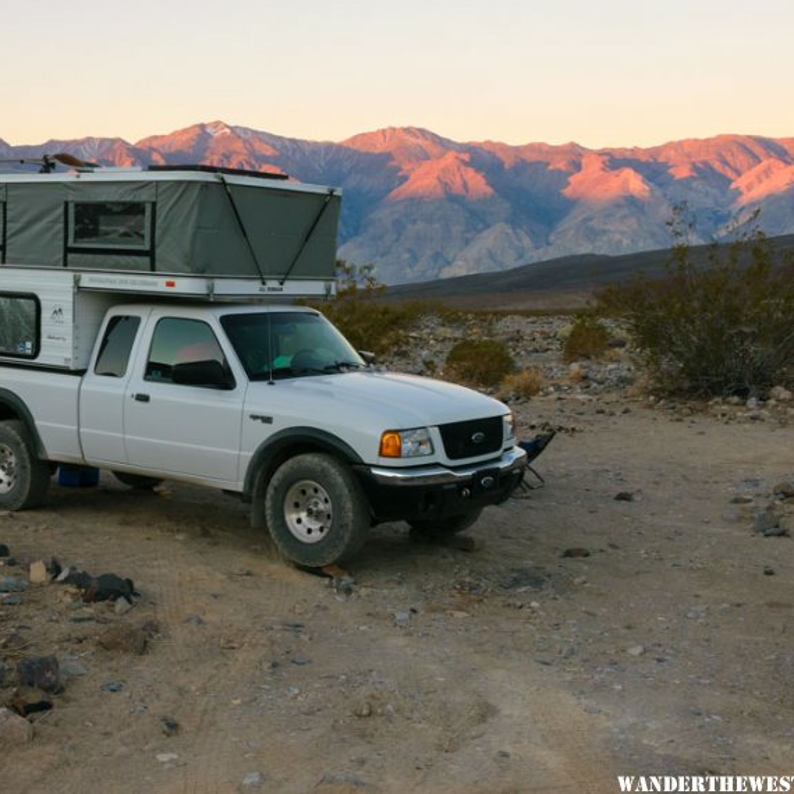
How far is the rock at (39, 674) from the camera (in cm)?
636.3
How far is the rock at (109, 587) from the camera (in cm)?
791.6
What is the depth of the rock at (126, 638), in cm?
700.0
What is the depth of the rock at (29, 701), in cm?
609.4
